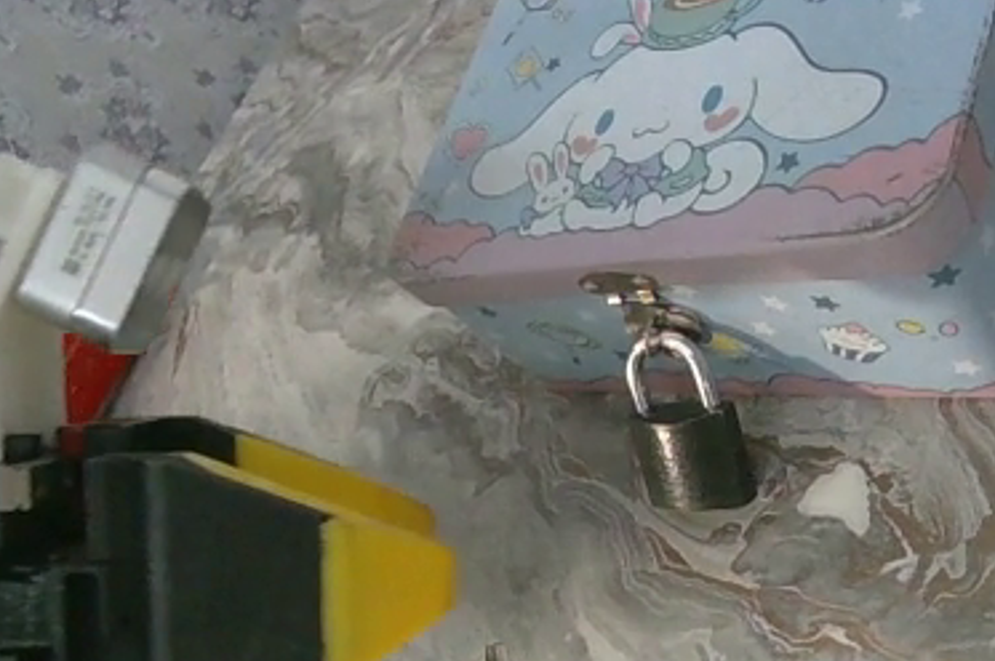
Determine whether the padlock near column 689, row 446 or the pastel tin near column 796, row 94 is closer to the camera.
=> the pastel tin
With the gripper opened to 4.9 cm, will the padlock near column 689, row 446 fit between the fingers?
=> yes
